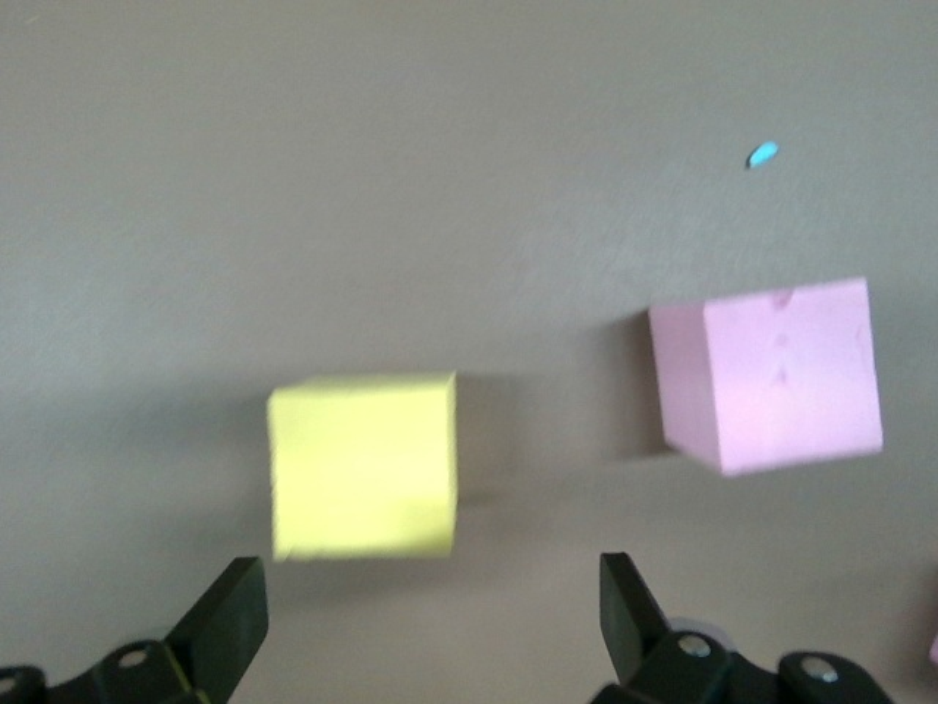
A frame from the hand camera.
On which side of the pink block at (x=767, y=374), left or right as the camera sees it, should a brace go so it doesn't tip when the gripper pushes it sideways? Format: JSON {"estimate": "right"}
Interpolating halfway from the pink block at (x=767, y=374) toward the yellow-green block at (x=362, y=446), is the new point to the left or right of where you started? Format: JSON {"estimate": "left"}
